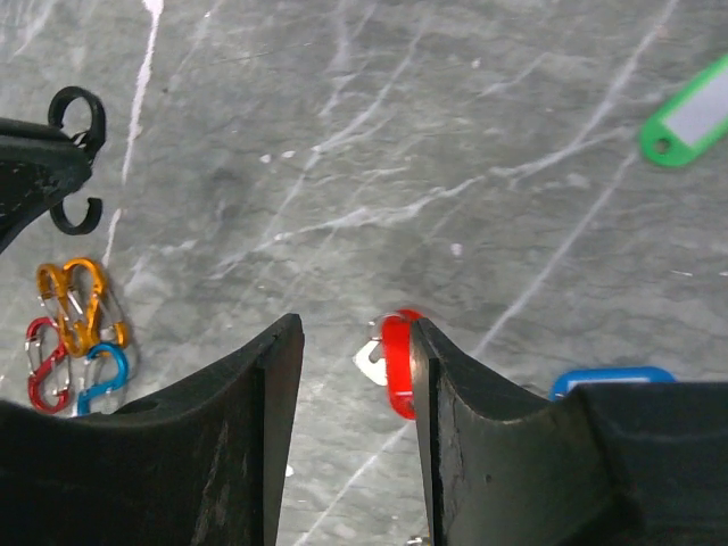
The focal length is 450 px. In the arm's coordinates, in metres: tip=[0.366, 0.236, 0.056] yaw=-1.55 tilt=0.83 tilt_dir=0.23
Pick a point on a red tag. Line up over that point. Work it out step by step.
Red tag: at (395, 327)
Spot straight below the gripper: (388, 300)
Error right in the image ≈ 0.004 m
Error up in the image ≈ -0.011 m
Image right, in the arm's axes = (cos(yaw), sin(yaw)) = (cos(-1.55), sin(-1.55)) = (0.021, -1.000)
Image up, in the arm's axes = (-sin(yaw), cos(yaw)) = (1.000, 0.021)
Move = error right × image right + error up × image up = 0.004 × (0.021, -1.000) + (-0.011) × (1.000, 0.021) = (-0.011, -0.004) m
Goal = tip + move = (0.366, 0.236) + (-0.011, -0.004) = (0.355, 0.232) m
Distance to move = √((-0.011)² + (-0.004)²) = 0.012 m
Lined up before the move (within 0.02 m)? 0.012 < 0.02, so yes
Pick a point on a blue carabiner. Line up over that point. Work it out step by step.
Blue carabiner: at (115, 383)
Spot straight below the gripper: (388, 300)
Error right in the image ≈ -0.134 m
Error up in the image ≈ -0.046 m
Image right, in the arm's axes = (cos(yaw), sin(yaw)) = (cos(-1.55), sin(-1.55)) = (0.021, -1.000)
Image up, in the arm's axes = (-sin(yaw), cos(yaw)) = (1.000, 0.021)
Move = error right × image right + error up × image up = -0.134 × (0.021, -1.000) + (-0.046) × (1.000, 0.021) = (-0.049, 0.133) m
Goal = tip + move = (0.366, 0.236) + (-0.049, 0.133) = (0.317, 0.369) m
Distance to move = √((-0.049)² + 0.133²) = 0.142 m
Lined up before the move (within 0.02 m)? 0.142 ≥ 0.02, so no
